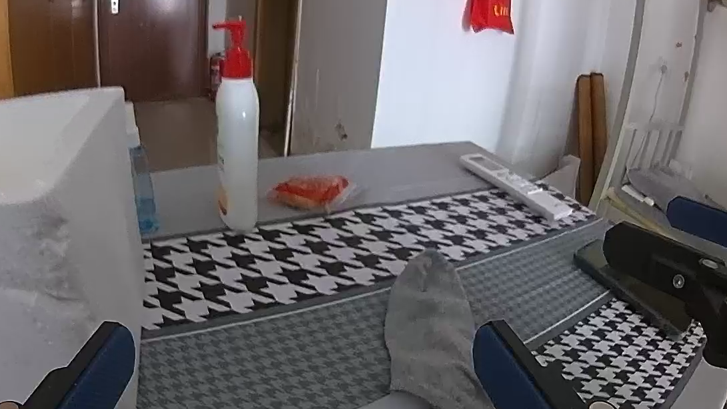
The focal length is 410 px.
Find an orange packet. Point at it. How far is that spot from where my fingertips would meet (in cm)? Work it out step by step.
Where the fingertips would meet: at (301, 311), depth ~ 13.1 cm
Orange packet: at (310, 192), depth ~ 44.4 cm
Forward = object depth - fingertip depth = 44.4 - 13.1 = 31.3 cm
Right of the fingertips ~ 0.9 cm
Down from the fingertips ~ -4.7 cm
Distance = sqrt(forward**2 + right**2 + down**2) = sqrt(31.3**2 + 0.9**2 + (-4.7)**2) = 31.7 cm
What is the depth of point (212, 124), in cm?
305.8
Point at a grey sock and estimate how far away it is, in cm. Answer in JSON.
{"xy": [433, 351], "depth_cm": 26.3}
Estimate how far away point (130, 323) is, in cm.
23.7
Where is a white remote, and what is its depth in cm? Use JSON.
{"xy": [517, 185], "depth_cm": 50.5}
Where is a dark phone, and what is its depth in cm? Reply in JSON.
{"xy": [633, 294], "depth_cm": 31.1}
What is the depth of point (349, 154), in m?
0.604
